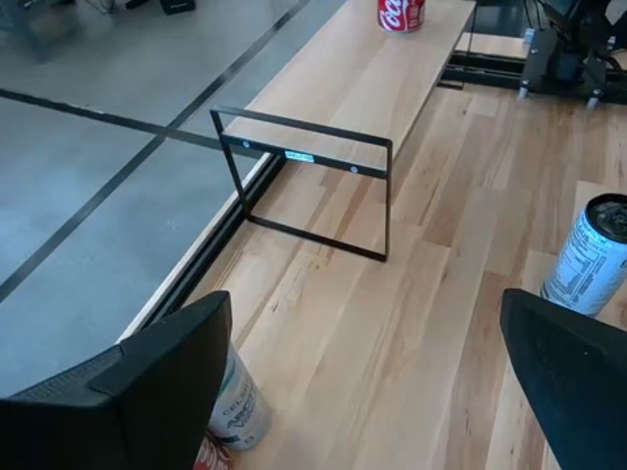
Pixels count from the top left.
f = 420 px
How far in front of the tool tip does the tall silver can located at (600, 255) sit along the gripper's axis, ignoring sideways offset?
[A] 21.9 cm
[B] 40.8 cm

A

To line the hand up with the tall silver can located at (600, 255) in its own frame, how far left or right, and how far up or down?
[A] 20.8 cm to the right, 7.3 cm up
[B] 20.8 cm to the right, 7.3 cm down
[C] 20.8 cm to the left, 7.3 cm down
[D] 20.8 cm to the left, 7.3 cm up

B

